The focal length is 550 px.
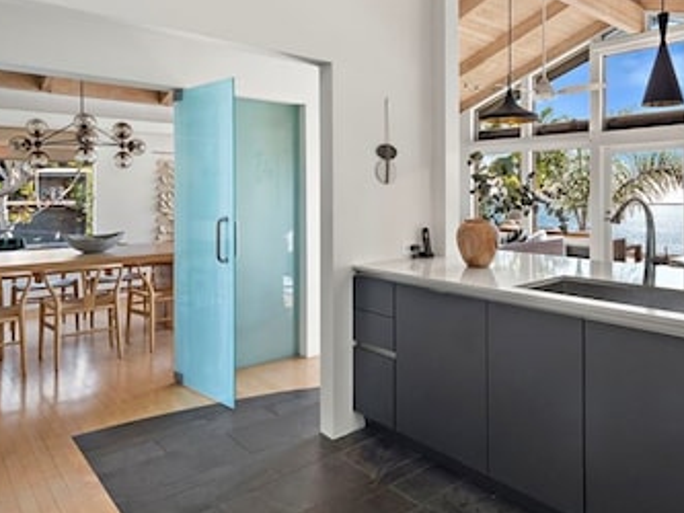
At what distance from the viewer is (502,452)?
2.30m

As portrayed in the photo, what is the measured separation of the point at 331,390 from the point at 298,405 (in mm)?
602

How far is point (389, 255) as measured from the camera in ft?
10.5

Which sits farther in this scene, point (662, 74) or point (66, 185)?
point (66, 185)

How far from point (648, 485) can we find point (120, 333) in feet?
16.0

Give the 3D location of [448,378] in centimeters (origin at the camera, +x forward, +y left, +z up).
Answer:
(253, -50, -55)

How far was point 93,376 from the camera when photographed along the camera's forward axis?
453cm

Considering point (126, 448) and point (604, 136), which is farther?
point (604, 136)

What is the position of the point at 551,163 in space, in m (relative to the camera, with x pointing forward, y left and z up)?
(8.74, -3.55, 1.58)

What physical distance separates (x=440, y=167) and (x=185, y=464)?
6.87 ft

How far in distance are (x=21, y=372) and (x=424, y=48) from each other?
12.2 feet

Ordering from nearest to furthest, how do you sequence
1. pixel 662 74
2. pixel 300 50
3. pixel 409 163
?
pixel 662 74 → pixel 300 50 → pixel 409 163

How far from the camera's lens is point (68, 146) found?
7011 mm

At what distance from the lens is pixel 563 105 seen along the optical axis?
8.20m

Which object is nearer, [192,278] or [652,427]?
[652,427]

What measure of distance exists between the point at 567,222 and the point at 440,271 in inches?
268

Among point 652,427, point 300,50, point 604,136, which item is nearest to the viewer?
point 652,427

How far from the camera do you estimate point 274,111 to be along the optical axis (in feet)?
14.7

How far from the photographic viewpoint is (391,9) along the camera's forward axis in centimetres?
307

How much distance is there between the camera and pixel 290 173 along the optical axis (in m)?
4.64

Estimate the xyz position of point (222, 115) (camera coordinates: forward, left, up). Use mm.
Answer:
(3639, 738, 922)

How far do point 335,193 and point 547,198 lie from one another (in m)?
6.89

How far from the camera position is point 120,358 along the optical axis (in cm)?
499
